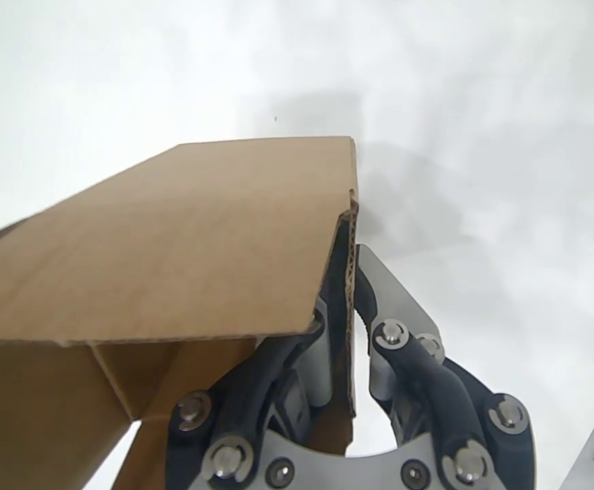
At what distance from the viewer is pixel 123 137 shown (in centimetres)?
20.9

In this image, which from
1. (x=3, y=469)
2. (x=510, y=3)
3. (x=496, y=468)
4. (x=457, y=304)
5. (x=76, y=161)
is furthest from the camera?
(x=76, y=161)

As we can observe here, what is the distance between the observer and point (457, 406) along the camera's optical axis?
64 mm

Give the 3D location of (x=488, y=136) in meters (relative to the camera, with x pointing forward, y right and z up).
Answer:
(0.155, 0.098, 0.057)

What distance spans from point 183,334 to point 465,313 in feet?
0.61

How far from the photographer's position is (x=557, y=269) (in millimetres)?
166

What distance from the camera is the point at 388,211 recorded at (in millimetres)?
182

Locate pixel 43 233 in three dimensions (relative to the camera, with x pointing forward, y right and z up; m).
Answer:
(0.081, -0.058, 0.003)

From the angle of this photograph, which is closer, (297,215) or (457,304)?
(297,215)

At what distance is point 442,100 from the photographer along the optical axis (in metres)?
0.16

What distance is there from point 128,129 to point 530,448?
0.777 ft

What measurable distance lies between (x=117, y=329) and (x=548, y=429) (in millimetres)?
276

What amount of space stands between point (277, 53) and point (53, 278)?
154mm

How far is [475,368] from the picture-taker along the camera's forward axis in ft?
0.65

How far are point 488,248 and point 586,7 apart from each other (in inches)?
4.96

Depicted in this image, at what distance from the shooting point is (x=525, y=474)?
5.6 cm

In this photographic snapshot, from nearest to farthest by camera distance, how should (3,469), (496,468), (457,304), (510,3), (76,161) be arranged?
(496,468) < (3,469) < (510,3) < (457,304) < (76,161)

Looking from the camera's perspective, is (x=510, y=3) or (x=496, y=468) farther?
(x=510, y=3)

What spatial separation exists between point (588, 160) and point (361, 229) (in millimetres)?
125

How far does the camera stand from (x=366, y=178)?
17.9 cm

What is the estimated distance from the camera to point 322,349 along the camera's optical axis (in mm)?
88

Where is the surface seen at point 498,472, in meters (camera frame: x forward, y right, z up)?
(0.056, 0.039, -0.045)

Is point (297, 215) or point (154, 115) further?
point (154, 115)
